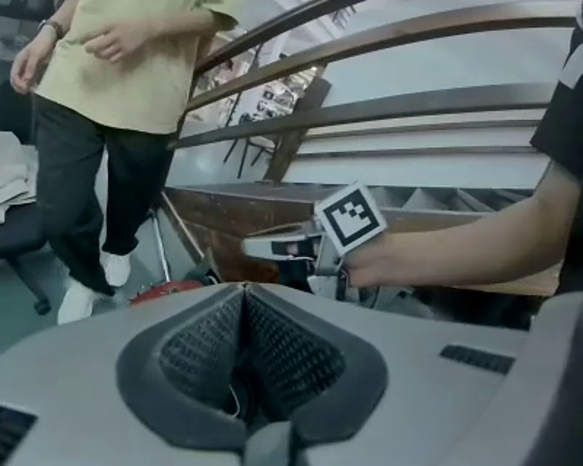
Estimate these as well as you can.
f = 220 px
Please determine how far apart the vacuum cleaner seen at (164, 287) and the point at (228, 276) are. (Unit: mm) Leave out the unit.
534

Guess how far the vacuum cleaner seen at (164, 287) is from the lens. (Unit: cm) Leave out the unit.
59.5

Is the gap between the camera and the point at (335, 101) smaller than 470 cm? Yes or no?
yes

